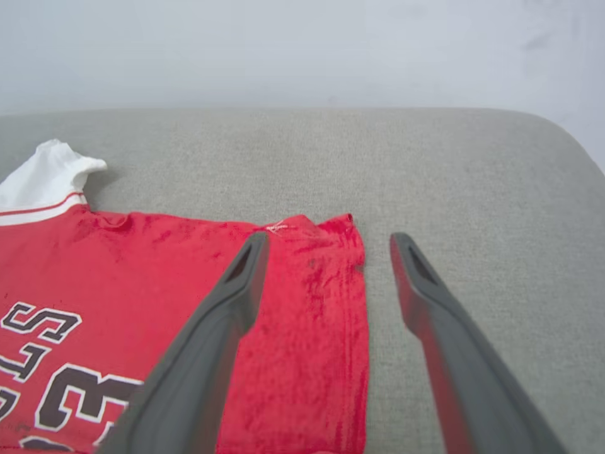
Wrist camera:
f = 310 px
<question>In this photo, does the spot at (350, 179) lie less than 60 cm from the point the shot was taken from?
1: No
2: Yes</question>
<answer>2: Yes</answer>
<question>What's the length of the vector from the spot at (454, 22) to the spot at (529, 244)?
1: 18 cm
2: 62 cm
3: 28 cm
4: 41 cm</question>
<answer>4: 41 cm</answer>
<question>How far back from the lens is the spot at (454, 22)?
1: 86 cm
2: 158 cm
3: 47 cm</question>
<answer>3: 47 cm</answer>
<question>how far the spot at (166, 306) from the spot at (185, 56)
1: 82 cm
2: 31 cm
3: 132 cm
4: 51 cm</question>
<answer>4: 51 cm</answer>
<question>From the camera, how far is the spot at (593, 217)?
1: 27 cm
2: 40 cm
3: 19 cm
4: 13 cm</question>
<answer>1: 27 cm</answer>
